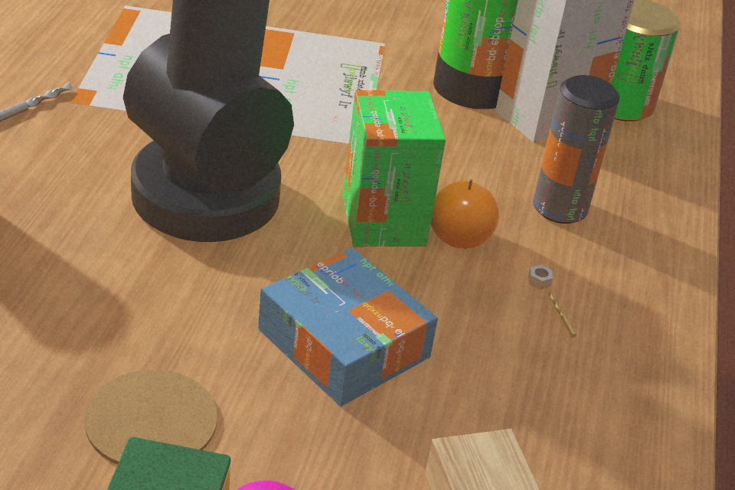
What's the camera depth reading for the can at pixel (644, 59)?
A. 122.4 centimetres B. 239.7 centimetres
A. 122.4 centimetres
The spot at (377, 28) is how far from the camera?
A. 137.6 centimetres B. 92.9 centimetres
A. 137.6 centimetres
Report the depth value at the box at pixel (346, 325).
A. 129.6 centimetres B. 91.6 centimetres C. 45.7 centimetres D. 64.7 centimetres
B. 91.6 centimetres
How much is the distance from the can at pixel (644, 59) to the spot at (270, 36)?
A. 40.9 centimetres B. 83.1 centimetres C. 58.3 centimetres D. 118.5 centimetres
A. 40.9 centimetres
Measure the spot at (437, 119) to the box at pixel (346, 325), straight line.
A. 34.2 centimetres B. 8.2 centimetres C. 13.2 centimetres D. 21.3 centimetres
D. 21.3 centimetres
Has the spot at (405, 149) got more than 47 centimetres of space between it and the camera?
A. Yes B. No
A. Yes
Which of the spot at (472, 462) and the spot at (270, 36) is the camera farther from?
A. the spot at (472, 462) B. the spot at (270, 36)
B. the spot at (270, 36)
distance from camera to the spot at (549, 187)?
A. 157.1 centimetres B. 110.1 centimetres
B. 110.1 centimetres
